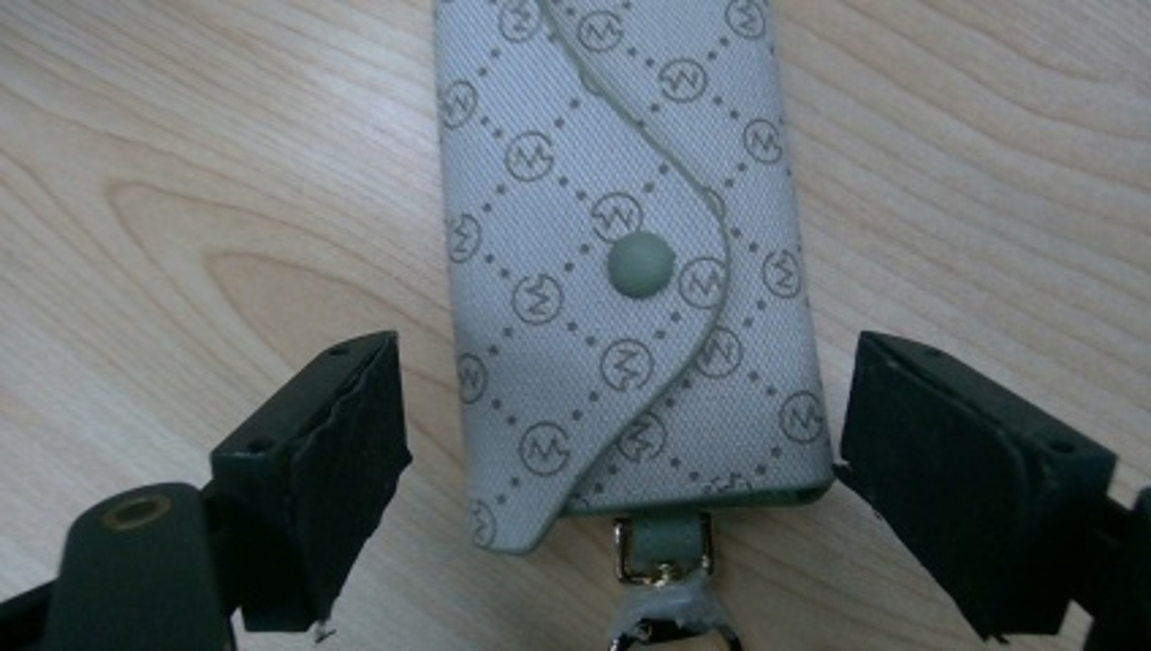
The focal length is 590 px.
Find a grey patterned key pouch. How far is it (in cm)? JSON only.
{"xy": [642, 394], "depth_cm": 9.2}
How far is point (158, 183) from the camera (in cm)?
12.8
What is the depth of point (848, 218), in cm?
11.9
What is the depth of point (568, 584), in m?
0.115
